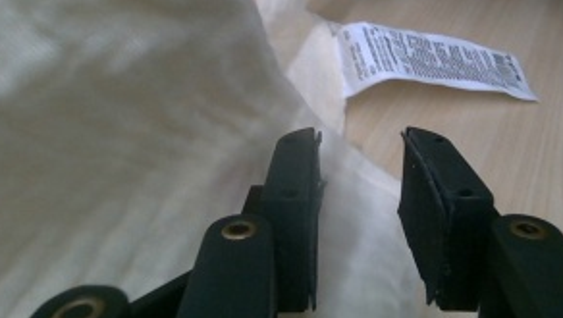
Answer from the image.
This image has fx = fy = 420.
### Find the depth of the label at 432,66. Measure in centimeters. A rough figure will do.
I'd say 17 cm.

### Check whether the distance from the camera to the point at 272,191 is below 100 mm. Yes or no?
Yes

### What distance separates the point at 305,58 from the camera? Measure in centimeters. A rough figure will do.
Depth: 16 cm.

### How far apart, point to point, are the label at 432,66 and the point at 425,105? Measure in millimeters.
Roughly 21 mm in a straight line.

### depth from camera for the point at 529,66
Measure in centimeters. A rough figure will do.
Approximately 18 cm.

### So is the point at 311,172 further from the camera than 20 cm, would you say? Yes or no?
No

